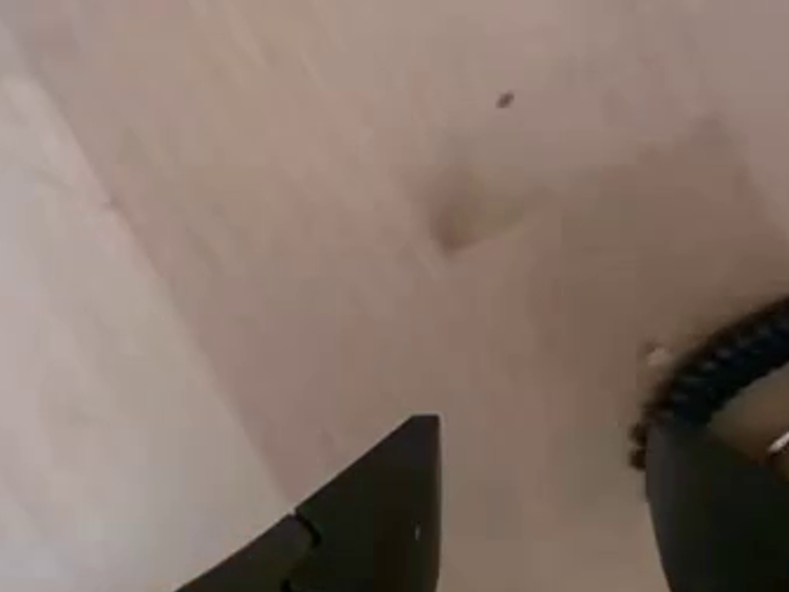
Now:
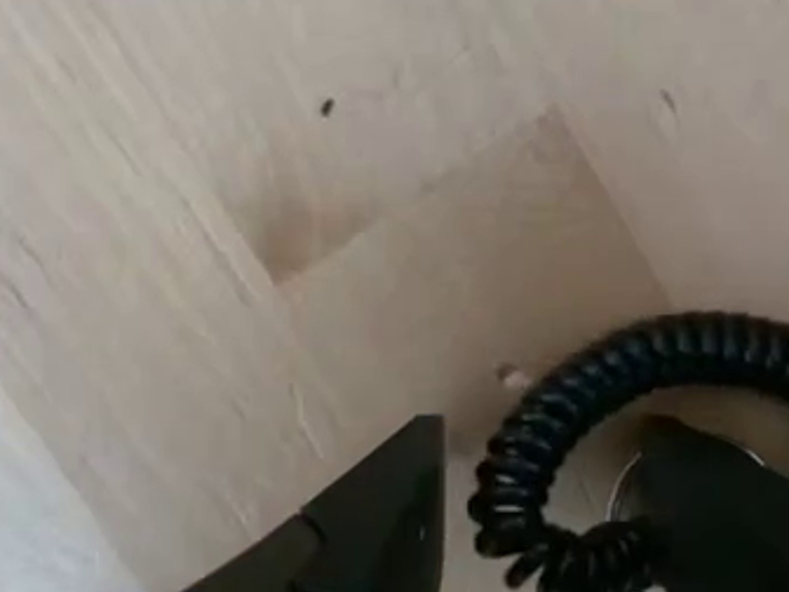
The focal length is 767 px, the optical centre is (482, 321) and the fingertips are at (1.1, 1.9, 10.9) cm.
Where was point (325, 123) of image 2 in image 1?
[502, 114]
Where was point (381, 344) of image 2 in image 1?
[537, 315]
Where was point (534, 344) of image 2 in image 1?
[681, 317]
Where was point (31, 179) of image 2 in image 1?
[231, 153]
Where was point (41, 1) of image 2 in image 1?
out of view
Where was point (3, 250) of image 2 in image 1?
[200, 215]
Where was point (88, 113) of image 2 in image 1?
[288, 97]
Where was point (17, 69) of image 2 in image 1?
[227, 54]
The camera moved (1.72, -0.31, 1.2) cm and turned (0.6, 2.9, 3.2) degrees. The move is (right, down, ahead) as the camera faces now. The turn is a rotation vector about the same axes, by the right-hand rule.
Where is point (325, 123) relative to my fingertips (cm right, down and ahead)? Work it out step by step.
Same point in image 1: (502, 114)
Lens distortion: small
Corrected for the turn = (502, 114) rotated by (-0.6, -2.9, -3.2) degrees = (452, 123)
Shift in x = 452 − 325 = 127 px
Pixels from centre = 452 − 482 = -30 px
Depth = (focal length × move right − pixels from centre × move ahead) / shift = (767 × 1.72 − (-30) × 1.2) / 127 = (1319.24 − (-36)) / 127 = 1355.24 / 127 = 10.7 cm
Right of the camera = (x − centre x) × depth / focal length = (325 − 482) × 10.7 / 767 = -2.2 cm
Down from the camera = (y − centre y) × depth / focal length = (123 − 321) × 10.7 / 767 = -2.8 cm
Offset = (right, down, depth) − fingertips = (-2.2, -2.8, 10.7) − (1.1, 1.9, 10.9) = (-3.3, -4.7, -0.2) cm
Is that point where the fingertips would close? no
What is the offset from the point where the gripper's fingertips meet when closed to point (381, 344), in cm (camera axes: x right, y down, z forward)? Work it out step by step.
Same point in image 1: (537, 315)
Lens distortion: small
Corrected for the turn = (537, 315) rotated by (-0.6, -2.9, -3.2) degrees = (498, 321)
Shift in x = 498 − 381 = 117 px
Pixels from centre = 498 − 482 = 16 px
Depth = (focal length × move right − pixels from centre × move ahead) / shift = (767 × 1.72 − 16 × 1.2) / 117 = (1319.24 − 19.2) / 117 = 1300.04 / 117 = 11.1 cm
Right of the camera = (x − centre x) × depth / focal length = (381 − 482) × 11.1 / 767 = -1.5 cm
Down from the camera = (y − centre y) × depth / focal length = (344 − 321) × 11.1 / 767 = 0.3 cm
Offset = (right, down, depth) − fingertips = (-1.5, 0.3, 11.1) − (1.1, 1.9, 10.9) = (-2.6, -1.6, 0.2) cm
Is that point where the fingertips would close? maybe
